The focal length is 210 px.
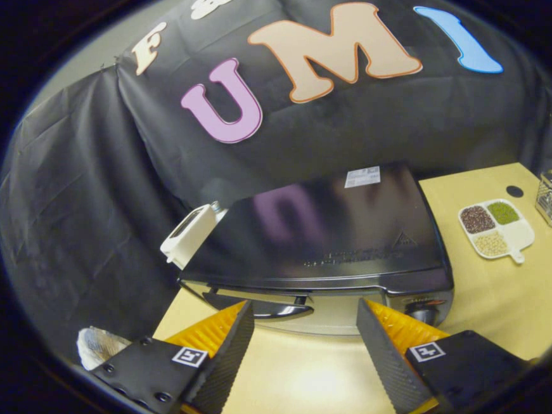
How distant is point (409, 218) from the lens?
0.16 metres

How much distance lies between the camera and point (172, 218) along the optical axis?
91.3 cm

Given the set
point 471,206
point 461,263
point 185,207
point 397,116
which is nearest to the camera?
point 461,263

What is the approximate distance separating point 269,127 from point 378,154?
13.17 inches

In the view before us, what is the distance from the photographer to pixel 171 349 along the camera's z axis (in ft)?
0.20

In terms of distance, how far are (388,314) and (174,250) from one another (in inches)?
21.24

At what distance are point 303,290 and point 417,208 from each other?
136 mm

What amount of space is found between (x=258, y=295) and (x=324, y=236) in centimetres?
9.7

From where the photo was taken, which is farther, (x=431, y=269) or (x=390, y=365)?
(x=431, y=269)

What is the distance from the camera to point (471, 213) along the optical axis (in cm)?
27.6

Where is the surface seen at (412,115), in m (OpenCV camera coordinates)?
(0.332, -0.282, 0.395)

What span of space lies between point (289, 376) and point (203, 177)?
835mm

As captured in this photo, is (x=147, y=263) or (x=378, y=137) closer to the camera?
(x=378, y=137)

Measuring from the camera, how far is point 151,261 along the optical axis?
79.6 centimetres

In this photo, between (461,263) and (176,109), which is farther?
(176,109)

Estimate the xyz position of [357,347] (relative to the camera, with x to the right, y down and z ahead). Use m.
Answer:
(0.111, 0.236, 0.218)

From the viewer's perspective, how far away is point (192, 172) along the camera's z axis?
2.785 ft

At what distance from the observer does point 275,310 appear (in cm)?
17.6

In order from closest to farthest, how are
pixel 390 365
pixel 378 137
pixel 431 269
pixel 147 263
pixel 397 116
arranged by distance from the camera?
pixel 390 365, pixel 431 269, pixel 397 116, pixel 378 137, pixel 147 263

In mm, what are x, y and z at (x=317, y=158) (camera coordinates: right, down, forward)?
(122, -171, 605)

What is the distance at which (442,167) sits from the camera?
447 mm

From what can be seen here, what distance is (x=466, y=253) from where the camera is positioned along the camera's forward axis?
23.4 cm

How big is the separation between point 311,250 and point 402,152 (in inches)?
18.95
